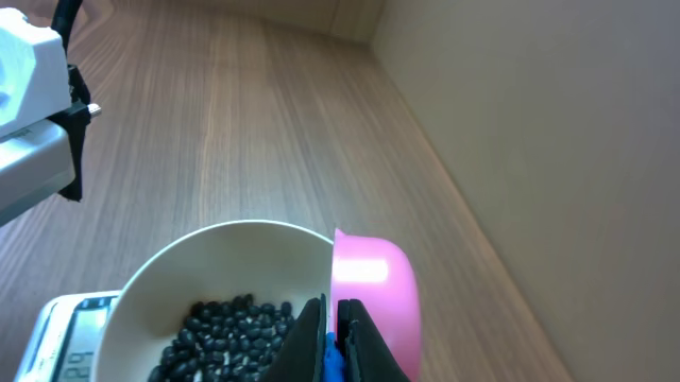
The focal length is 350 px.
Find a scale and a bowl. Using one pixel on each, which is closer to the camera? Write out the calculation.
Scale: at (57, 359), depth ≈ 22.5 cm
Bowl: at (262, 258), depth ≈ 26.2 cm
Depths: 22.5 < 26.2
Answer: scale
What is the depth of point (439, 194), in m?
0.51
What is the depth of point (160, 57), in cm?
54.2
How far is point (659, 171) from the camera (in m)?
0.30
